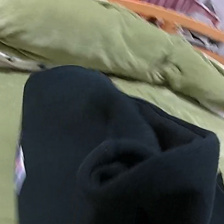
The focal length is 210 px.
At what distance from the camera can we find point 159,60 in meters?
0.651

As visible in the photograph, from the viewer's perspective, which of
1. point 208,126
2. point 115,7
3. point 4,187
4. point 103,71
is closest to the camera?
point 4,187

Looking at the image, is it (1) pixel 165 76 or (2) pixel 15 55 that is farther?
(1) pixel 165 76

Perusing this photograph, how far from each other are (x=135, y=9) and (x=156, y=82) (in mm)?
474

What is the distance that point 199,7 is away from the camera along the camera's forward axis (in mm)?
1865

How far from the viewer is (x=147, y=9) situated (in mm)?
916

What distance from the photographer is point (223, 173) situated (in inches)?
14.71

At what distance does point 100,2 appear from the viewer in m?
0.685

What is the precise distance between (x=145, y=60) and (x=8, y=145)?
0.464 m

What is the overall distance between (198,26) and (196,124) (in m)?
0.712

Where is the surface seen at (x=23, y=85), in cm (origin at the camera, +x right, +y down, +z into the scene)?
(-24.6, -8.4, 53.1)

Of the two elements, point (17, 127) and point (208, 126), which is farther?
point (208, 126)

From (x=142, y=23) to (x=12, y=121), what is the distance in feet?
1.700

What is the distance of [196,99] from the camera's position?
67.0 cm

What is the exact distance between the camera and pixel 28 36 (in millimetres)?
521

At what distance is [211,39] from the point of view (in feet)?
6.337

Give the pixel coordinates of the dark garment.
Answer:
(93,140)

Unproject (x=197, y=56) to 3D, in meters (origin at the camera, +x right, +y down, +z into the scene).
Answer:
(0.284, -0.207, 0.658)
